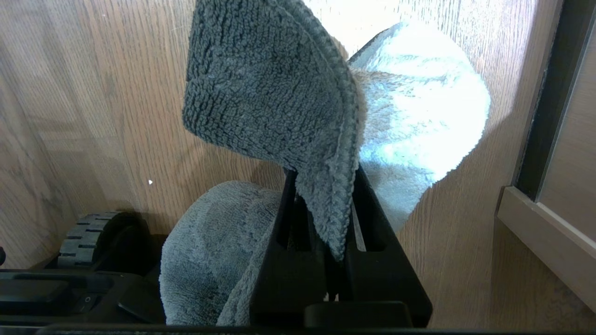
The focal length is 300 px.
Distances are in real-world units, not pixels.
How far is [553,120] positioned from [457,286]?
1.174 ft

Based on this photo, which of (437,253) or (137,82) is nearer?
(137,82)

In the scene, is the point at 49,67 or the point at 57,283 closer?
the point at 57,283

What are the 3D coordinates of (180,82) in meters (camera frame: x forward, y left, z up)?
(0.435, 0.167, 0.119)

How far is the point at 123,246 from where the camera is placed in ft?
1.52

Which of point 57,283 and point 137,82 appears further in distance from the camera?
point 137,82

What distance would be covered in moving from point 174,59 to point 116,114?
0.13m

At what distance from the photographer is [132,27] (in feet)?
1.34

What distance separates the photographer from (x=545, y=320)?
61.6 centimetres

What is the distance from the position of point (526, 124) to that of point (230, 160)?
46.0 cm

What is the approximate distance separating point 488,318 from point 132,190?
0.75 meters

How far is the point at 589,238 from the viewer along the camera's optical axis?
34.4 cm

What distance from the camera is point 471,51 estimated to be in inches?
16.08

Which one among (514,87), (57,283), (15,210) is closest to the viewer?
(57,283)

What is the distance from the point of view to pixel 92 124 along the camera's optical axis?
46.3 centimetres

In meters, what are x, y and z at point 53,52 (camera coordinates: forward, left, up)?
(0.423, 0.344, 0.158)

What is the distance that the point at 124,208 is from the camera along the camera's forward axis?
523 mm

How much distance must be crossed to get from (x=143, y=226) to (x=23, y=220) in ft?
0.74

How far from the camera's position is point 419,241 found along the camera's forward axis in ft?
1.75

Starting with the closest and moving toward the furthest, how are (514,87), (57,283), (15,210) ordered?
(57,283), (514,87), (15,210)

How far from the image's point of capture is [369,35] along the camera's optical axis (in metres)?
0.40

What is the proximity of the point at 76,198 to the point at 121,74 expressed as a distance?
24.6cm

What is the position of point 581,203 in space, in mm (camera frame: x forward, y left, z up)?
(354, -346, -48)
